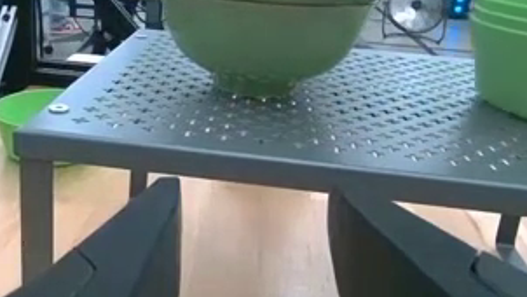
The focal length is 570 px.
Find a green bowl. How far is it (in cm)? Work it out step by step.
Position in the image: (262, 44)
Endpoints: (172, 33), (345, 55)
Size in pixels = sqrt((345 - 172)^2 + (55 - 33)^2) = 174 px
Real size ≈ 9.4 cm
Depth = focal length * real size / size in pixels = 570 * 9.4 / 174 = 30.8 cm
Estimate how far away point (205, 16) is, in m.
0.289
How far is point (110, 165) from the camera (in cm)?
23.7
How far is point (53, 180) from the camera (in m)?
0.253
